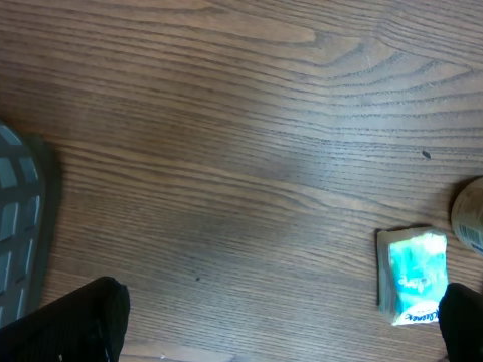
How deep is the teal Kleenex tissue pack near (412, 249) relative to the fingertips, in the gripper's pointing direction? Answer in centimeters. 13.3
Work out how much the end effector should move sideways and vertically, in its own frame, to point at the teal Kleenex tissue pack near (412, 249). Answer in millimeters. 101 right and 86 down
